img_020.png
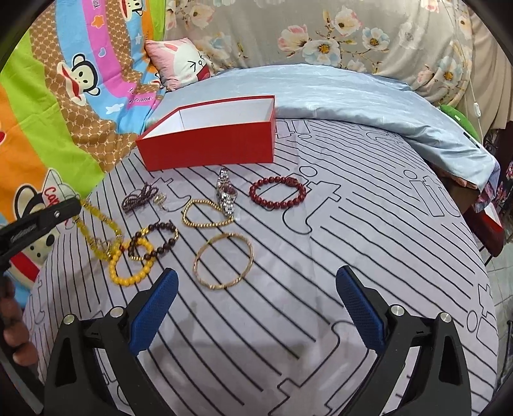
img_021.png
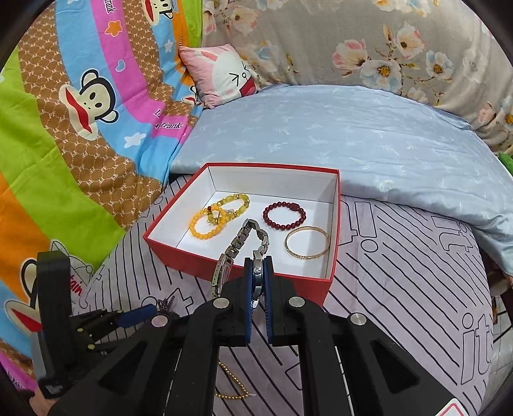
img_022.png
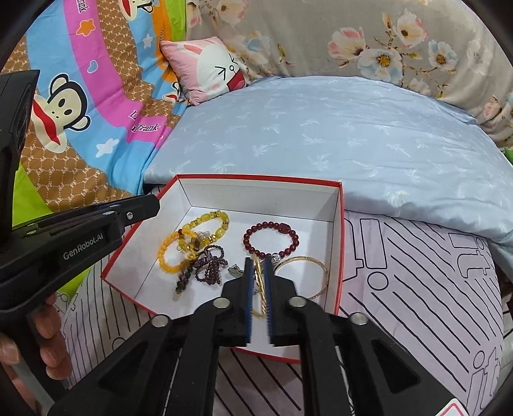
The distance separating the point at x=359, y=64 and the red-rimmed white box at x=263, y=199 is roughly 885mm.
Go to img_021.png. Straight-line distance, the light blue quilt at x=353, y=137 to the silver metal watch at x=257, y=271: 436mm.
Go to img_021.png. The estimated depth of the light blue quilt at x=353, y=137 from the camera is 411mm.
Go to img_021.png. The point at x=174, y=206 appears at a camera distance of 282mm.
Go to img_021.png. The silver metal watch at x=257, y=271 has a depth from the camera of 109mm.
